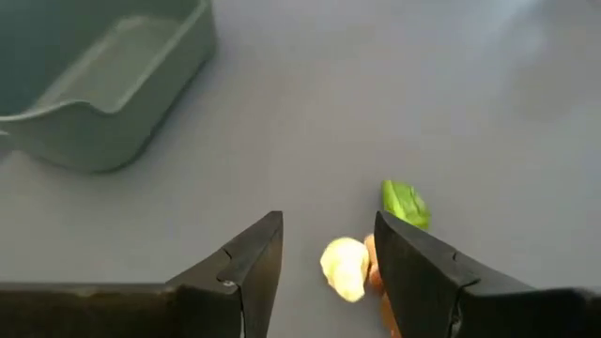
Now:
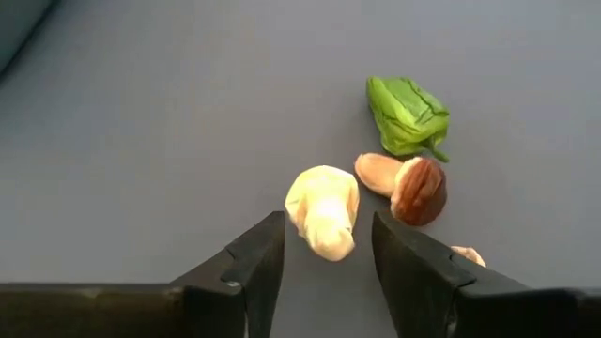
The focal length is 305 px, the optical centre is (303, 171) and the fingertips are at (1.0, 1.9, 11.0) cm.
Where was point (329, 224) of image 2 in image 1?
[349, 279]
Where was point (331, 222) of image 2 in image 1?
[350, 277]
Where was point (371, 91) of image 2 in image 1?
[381, 190]
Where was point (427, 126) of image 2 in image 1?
[414, 220]
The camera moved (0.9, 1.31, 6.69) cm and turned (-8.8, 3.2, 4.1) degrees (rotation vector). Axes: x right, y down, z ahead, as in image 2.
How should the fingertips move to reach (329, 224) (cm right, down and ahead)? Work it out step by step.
In image 1: (349, 279)
Lens distortion: small
With the camera's turn undone = (349, 279) rotated by (8.8, -3.2, -4.1) degrees = (336, 225)
Shift in x = 336 − 329 = 7 px, too small to triangulate
Depth by eye ≈ 9.9 cm
Right of the camera = (x − centre x) × depth ÷ focal length = (329 − 303) × 9.9 ÷ 305 = 0.8 cm
Down from the camera = (y − centre y) × depth ÷ focal length = (224 − 171) × 9.9 ÷ 305 = 1.7 cm
From the fingertips = (right, down, depth) − fingertips = (0.8, 1.7, 9.9) − (1.0, 1.9, 11.0) = (-0.2, -0.2, -1.1) cm
Between the fingers? yes
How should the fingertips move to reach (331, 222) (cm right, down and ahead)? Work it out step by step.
In image 1: (350, 277)
Lens distortion: small
With the camera's turn undone = (350, 277) rotated by (8.8, -3.2, -4.1) degrees = (337, 223)
Shift in x = 337 − 331 = 6 px, too small to triangulate
Depth by eye ≈ 10.0 cm
Right of the camera = (x − centre x) × depth ÷ focal length = (331 − 303) × 10.0 ÷ 305 = 0.9 cm
Down from the camera = (y − centre y) × depth ÷ focal length = (222 − 171) × 10.0 ÷ 305 = 1.7 cm
From the fingertips = (right, down, depth) − fingertips = (0.9, 1.7, 10.0) − (1.0, 1.9, 11.0) = (-0.1, -0.2, -1.0) cm
Between the fingers? yes
